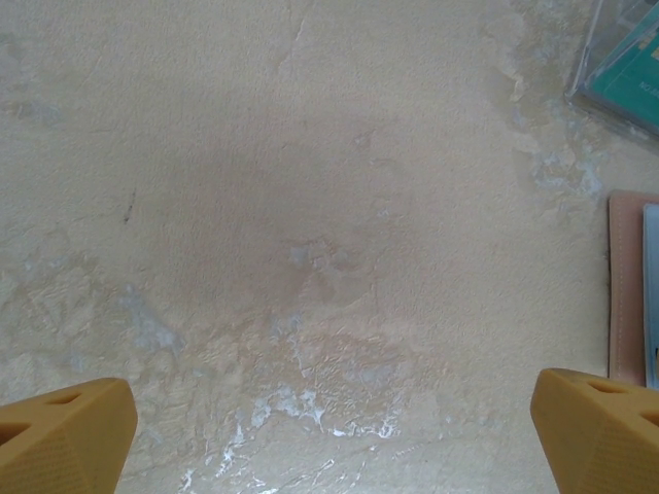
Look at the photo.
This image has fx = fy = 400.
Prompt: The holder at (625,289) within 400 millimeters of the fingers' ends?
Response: yes

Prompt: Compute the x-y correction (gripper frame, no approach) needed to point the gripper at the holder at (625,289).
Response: 152 millimeters to the right; 38 millimeters down

